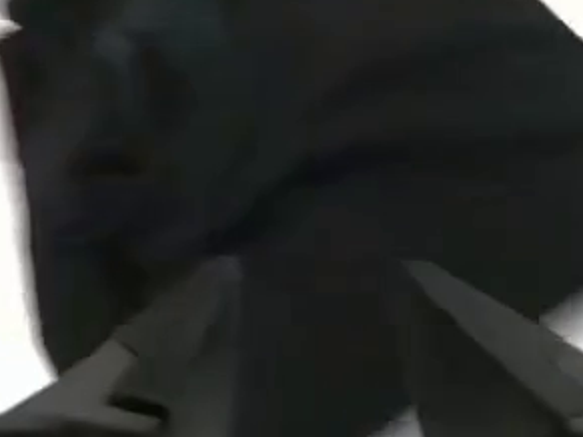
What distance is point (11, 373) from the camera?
0.279 meters

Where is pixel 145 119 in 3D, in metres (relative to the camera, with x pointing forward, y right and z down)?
(0.250, -0.058, -0.039)

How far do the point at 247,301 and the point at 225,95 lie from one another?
77 millimetres

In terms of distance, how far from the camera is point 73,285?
0.251 metres

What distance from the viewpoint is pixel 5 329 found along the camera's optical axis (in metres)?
0.288

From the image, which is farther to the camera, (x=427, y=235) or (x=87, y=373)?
(x=427, y=235)

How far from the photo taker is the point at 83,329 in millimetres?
246

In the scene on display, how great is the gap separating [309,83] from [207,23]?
0.189ft

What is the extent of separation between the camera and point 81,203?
25.2 cm

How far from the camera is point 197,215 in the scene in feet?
0.752

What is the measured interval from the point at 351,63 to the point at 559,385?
164 mm

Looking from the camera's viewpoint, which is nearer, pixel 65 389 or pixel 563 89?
pixel 65 389

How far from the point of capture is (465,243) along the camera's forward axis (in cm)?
19.2

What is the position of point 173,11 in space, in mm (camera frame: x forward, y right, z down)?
(256, -48, -84)

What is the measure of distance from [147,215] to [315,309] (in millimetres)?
76

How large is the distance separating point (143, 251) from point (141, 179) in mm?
28

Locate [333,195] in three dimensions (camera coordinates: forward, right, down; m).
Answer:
(0.212, 0.013, -0.008)

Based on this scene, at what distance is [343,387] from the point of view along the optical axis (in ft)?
0.652

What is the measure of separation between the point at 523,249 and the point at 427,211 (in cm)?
2.9

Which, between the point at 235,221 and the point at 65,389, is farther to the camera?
the point at 235,221

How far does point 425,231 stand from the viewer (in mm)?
197
